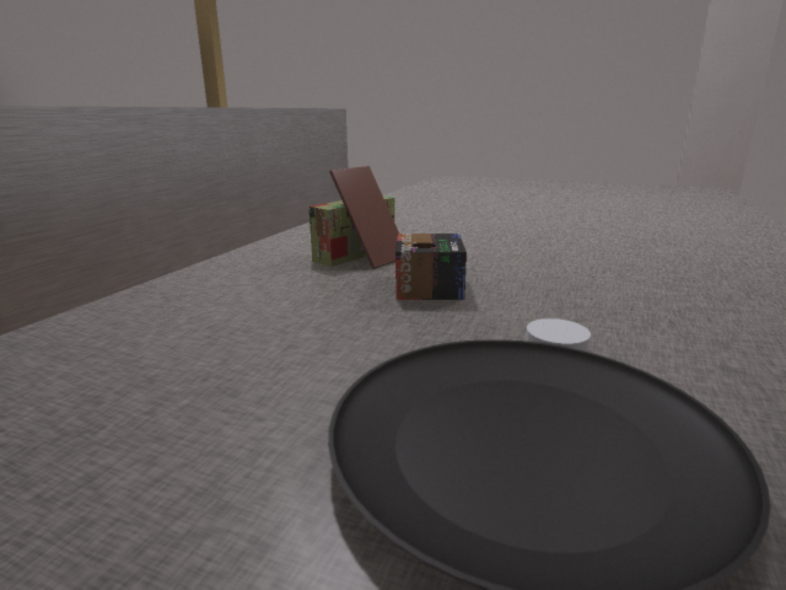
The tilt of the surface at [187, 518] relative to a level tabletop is 0°.
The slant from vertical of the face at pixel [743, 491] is 61°.
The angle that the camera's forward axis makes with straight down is 70°.
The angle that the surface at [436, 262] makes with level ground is 90°.
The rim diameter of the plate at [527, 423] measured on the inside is 0.179m.
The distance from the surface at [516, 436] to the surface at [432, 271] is 0.200m.
